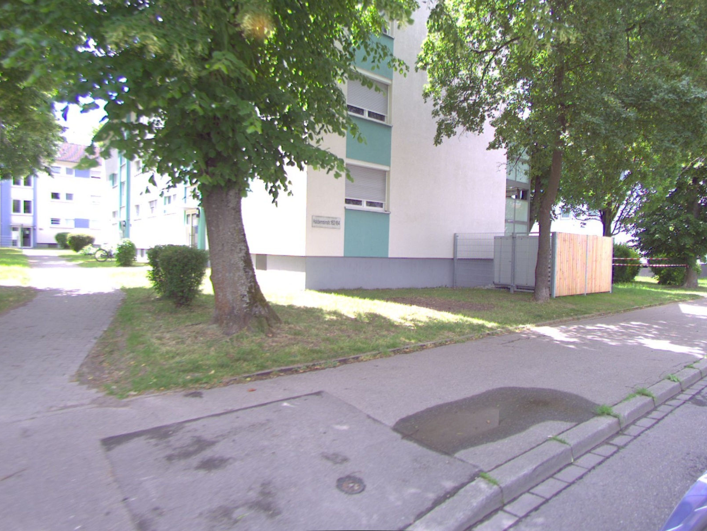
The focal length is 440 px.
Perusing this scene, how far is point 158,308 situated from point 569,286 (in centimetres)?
1153

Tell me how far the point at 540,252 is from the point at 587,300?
2165 millimetres

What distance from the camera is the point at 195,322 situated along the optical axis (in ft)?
22.6

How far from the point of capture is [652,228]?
2194cm

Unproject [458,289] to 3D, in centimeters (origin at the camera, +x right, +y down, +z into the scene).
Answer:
(333, 73, 1387)

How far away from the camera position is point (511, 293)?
1299 cm

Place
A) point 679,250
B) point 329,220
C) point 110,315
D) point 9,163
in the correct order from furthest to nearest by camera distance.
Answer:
point 9,163, point 679,250, point 329,220, point 110,315

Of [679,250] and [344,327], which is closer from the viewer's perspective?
[344,327]

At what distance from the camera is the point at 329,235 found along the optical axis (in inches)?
489

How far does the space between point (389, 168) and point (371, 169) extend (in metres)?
0.65

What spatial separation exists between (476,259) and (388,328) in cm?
1031

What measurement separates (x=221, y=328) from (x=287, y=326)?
0.97 meters

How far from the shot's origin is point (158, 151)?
17.6 ft

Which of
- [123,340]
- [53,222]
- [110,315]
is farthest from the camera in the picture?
[53,222]

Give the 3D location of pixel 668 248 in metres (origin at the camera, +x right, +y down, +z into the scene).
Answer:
(16.21, -0.81, 22.29)

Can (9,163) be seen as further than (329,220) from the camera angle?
Yes

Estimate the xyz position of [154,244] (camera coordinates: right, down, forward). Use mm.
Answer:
(-4327, -437, 9624)

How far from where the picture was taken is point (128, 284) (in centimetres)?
1215

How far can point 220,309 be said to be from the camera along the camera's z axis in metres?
6.37

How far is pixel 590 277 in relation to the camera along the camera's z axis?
14289 millimetres

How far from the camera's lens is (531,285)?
14.6 m

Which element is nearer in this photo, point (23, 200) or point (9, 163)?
point (9, 163)

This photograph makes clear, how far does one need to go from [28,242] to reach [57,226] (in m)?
3.59
